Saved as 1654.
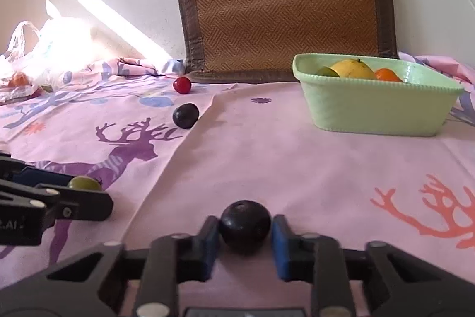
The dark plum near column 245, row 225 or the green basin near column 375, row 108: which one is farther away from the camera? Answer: the green basin
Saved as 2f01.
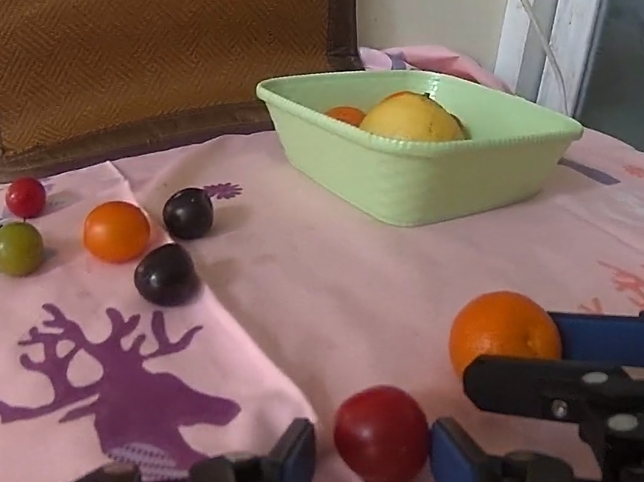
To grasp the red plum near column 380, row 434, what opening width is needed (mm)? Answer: about 26 millimeters
